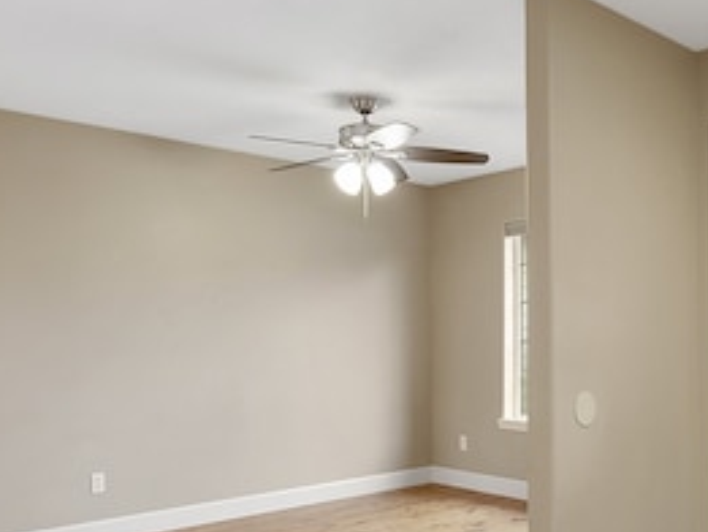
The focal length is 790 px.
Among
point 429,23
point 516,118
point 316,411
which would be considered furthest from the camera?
point 316,411

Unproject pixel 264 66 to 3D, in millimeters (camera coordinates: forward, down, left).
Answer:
(4079, -954, 403)

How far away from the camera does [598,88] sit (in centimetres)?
313

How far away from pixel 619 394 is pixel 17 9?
114 inches

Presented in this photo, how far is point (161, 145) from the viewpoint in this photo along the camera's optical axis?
5578 millimetres

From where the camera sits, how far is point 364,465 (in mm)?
6372

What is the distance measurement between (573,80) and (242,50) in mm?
1603

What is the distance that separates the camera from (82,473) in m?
5.08

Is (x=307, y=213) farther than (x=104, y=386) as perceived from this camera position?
Yes

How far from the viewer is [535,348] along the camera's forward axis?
2.94 metres

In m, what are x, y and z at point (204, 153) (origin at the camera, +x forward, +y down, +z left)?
(5.75, -0.75, 0.98)

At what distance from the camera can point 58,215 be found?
16.9ft

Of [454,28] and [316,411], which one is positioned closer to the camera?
[454,28]

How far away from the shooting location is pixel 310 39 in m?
3.71

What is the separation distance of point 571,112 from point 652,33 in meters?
0.72

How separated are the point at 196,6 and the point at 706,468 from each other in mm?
2950

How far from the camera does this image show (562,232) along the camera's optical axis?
2.94 meters

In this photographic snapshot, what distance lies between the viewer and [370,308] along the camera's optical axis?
21.4ft

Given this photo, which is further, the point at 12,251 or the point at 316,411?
the point at 316,411

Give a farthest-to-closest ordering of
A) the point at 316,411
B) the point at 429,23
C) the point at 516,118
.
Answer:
the point at 316,411, the point at 516,118, the point at 429,23

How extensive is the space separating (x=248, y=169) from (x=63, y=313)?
163 cm

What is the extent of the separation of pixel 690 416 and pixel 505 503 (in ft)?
8.91

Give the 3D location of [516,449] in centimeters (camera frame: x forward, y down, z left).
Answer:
(606, 146, -131)
